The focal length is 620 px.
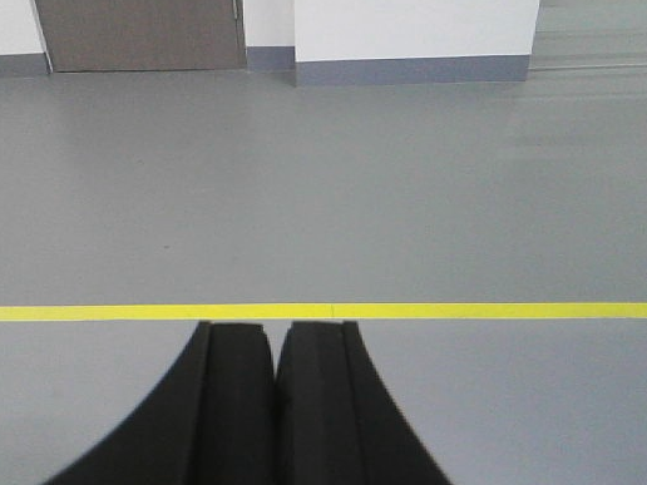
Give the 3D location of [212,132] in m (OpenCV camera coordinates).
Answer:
(-0.407, -0.405, 2.238)

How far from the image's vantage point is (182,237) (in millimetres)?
1694

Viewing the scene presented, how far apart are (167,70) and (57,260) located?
1.44 meters

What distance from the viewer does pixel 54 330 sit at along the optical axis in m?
1.40

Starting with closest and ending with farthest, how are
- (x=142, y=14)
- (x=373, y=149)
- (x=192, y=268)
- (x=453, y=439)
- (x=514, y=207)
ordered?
(x=453, y=439)
(x=192, y=268)
(x=514, y=207)
(x=373, y=149)
(x=142, y=14)

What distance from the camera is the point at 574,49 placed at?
2628 mm

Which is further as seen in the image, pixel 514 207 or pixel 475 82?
pixel 475 82

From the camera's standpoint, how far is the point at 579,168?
1954 millimetres

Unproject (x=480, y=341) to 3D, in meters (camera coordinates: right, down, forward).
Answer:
(0.331, 0.208, 1.361)

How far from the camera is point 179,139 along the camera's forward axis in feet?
7.20

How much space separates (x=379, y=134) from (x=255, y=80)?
2.445ft

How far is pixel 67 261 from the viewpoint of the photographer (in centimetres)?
161.4

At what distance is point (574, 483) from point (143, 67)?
242.2 cm

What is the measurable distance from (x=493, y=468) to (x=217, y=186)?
3.811 feet

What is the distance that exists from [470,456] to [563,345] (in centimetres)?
36.2

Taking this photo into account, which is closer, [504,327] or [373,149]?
[504,327]

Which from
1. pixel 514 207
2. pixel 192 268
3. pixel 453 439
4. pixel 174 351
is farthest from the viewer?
pixel 514 207

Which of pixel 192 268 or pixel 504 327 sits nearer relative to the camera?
pixel 504 327

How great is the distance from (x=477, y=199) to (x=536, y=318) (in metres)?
0.50

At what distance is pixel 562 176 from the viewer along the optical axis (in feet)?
6.30

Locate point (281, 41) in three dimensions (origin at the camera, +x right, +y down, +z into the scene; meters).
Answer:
(-0.185, -0.888, 2.701)

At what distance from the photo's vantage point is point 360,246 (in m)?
1.65

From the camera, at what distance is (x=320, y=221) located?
1747 mm
